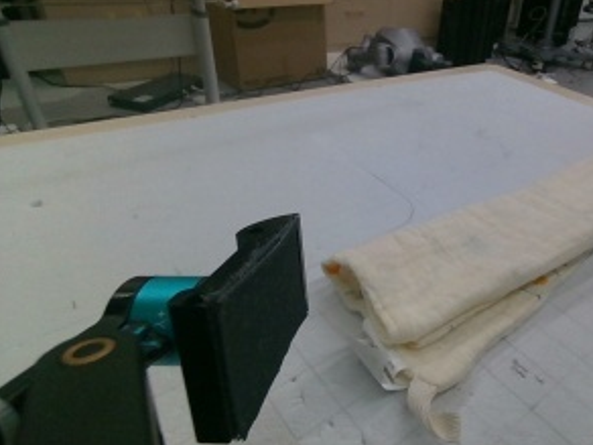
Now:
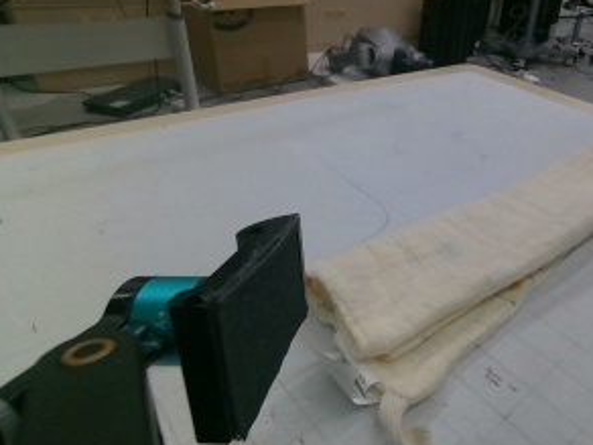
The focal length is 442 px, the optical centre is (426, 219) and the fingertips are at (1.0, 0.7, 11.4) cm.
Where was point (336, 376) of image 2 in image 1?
[365, 361]
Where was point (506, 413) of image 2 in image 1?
[533, 404]
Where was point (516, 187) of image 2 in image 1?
[541, 184]
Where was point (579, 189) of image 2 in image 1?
out of view
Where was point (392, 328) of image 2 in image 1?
[420, 316]
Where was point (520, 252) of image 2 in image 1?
[547, 247]
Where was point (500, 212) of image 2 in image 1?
[526, 207]
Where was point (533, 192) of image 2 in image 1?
[558, 189]
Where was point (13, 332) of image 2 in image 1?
[53, 308]
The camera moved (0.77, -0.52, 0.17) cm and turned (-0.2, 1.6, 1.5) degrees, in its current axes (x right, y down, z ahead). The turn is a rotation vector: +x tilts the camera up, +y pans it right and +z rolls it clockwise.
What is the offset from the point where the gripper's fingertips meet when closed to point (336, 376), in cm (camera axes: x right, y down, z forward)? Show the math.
In image 1: (365, 361)
Lens distortion: small
Corrected for the turn = (365, 361) rotated by (0.2, -1.6, -1.5) degrees = (356, 362)
Shift in x = 356 - 336 = 20 px
Pixels from centre = 356 - 426 = -70 px
Depth = (focal length × move right - pixels from centre × move ahead) / shift = (442 × 0.77 - (-70) × 0.17) / 20 = (340.34 - (-11.9)) / 20 = 352.24 / 20 = 17.6 cm
Right of the camera = (x - centre x) × depth / focal length = (336 - 426) × 17.6 / 442 = -3.6 cm
Down from the camera = (y - centre y) × depth / focal length = (376 - 219) × 17.6 / 442 = 6.3 cm
From the fingertips = (right, down, depth) - fingertips = (-3.6, 6.3, 17.6) - (1.0, 0.7, 11.4) = (-4.6, 5.6, 6.2) cm
Would closing now pinch that exact spot? no
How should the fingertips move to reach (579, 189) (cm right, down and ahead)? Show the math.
In image 1: out of view, so can't triangulate
Depth by eye ≈ 31.3 cm
Right of the camera = (x - centre x) × depth / focal length = (579 - 426) × 31.3 / 442 = 10.8 cm
Down from the camera = (y - centre y) × depth / focal length = (189 - 219) × 31.3 / 442 = -2.1 cm
From the fingertips = (right, down, depth) - fingertips = (10.8, -2.1, 31.3) - (1.0, 0.7, 11.4) = (9.8, -2.8, 19.9) cm
Would closing now pinch that exact spot? no
